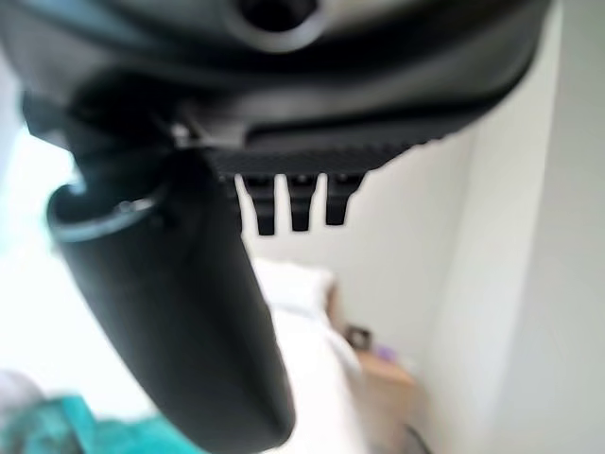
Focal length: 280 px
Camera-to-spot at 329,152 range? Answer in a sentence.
I'd say 0.07 meters.
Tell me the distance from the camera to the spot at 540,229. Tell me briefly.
Somewhere near 0.87 meters.
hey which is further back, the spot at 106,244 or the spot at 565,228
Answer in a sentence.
The spot at 565,228 is further away.
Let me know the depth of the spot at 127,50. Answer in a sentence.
I'd say 0.04 meters.
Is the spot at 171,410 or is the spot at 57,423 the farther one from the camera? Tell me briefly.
the spot at 57,423
